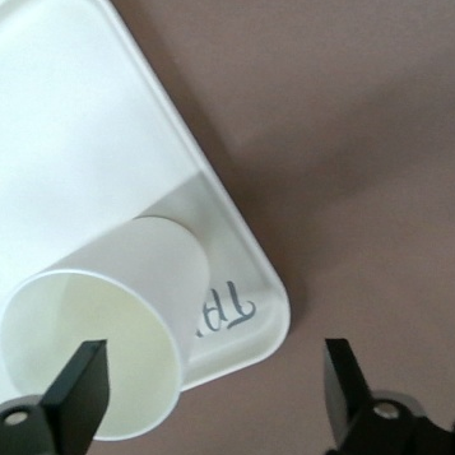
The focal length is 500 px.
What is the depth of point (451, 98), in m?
0.218
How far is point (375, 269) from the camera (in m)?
0.246
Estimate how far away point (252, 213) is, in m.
0.249
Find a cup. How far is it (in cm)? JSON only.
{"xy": [130, 289], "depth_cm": 17.5}
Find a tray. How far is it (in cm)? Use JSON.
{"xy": [33, 134], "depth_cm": 25.1}
